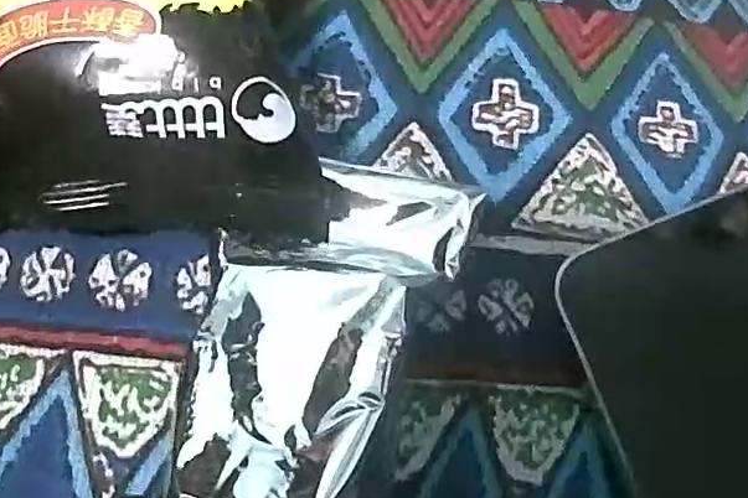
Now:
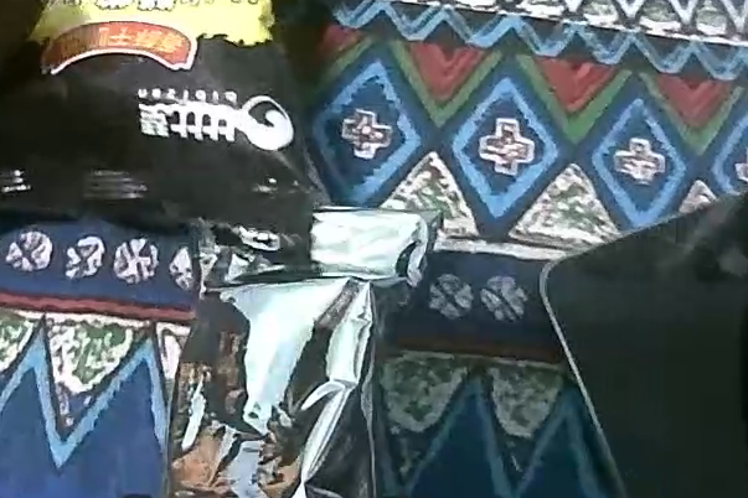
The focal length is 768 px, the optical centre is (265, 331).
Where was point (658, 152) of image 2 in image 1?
[689, 118]
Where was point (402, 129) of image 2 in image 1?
[375, 96]
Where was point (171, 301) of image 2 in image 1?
[90, 323]
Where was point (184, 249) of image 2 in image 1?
[104, 257]
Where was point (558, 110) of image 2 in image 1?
[568, 68]
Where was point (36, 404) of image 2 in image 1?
out of view
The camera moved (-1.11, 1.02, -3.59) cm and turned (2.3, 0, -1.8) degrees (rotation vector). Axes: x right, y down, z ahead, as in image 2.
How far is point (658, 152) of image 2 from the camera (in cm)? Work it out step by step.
Match in image 1: (689, 118)
Lens distortion: too large to triangulate
Estimated depth ≈ 18.0 cm
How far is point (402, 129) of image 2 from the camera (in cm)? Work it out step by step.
Match in image 1: (375, 96)
Lens distortion: too large to triangulate
Estimated depth ≈ 18.7 cm
